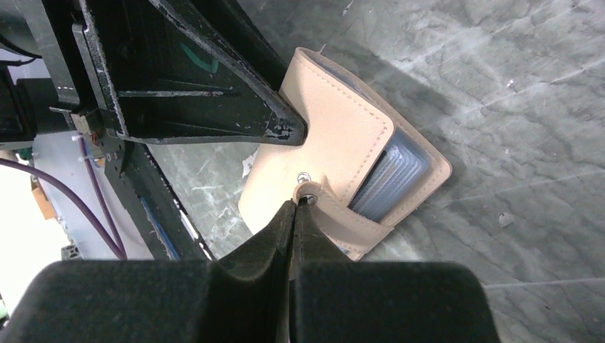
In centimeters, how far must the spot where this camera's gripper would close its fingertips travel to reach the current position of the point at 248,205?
4.8

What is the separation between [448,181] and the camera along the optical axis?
0.136m

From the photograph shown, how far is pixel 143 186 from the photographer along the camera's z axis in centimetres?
35.4

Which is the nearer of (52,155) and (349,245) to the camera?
(349,245)

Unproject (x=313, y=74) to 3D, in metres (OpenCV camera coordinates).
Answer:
(0.002, -0.042, 0.136)

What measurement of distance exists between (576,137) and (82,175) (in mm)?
627

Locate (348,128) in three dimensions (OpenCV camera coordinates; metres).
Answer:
(0.017, -0.017, 0.130)

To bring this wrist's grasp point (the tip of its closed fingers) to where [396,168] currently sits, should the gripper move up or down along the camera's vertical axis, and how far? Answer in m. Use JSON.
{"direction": "up", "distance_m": 0.019}

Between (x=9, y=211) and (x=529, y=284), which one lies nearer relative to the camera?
(x=529, y=284)

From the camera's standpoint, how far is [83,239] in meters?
0.632

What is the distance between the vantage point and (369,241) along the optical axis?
0.149 meters

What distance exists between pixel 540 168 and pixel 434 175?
0.037 m

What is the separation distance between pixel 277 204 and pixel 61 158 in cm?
61.3

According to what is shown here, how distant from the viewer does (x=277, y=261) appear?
0.080m

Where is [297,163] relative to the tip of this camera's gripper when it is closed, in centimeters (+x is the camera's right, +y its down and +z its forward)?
(0.0, -2.2, 0.6)

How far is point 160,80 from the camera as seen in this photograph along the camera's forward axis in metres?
0.136

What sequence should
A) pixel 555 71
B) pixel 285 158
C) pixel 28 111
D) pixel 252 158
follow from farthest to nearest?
1. pixel 28 111
2. pixel 252 158
3. pixel 285 158
4. pixel 555 71

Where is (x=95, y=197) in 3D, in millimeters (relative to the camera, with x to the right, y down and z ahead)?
(-345, 44, 498)

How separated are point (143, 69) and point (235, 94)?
1.62 inches

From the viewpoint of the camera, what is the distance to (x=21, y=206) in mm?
2114

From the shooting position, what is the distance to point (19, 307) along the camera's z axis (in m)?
0.030

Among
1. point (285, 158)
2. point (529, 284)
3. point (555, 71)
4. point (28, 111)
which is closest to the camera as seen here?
point (555, 71)

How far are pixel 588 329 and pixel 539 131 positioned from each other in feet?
0.254

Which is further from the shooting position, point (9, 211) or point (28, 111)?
point (9, 211)

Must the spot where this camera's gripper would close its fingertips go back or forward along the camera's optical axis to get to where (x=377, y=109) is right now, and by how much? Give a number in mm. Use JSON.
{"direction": "back", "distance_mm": 30}

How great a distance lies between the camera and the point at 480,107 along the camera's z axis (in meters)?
0.121

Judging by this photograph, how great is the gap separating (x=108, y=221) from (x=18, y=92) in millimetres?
204
